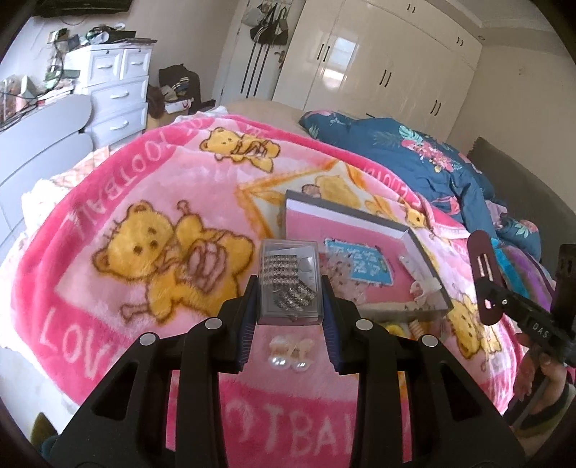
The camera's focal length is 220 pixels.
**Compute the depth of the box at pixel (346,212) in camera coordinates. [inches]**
Somewhere near 17.0 inches.

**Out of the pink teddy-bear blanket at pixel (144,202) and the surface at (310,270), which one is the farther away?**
I'd go with the pink teddy-bear blanket at pixel (144,202).

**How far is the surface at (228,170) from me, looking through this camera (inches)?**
Its depth is about 17.8 inches.

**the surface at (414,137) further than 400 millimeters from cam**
Yes.

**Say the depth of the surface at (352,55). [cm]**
I'd say 192.2 centimeters.

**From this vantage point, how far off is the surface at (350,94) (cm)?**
The camera is 223.6 centimeters from the surface at (350,94).

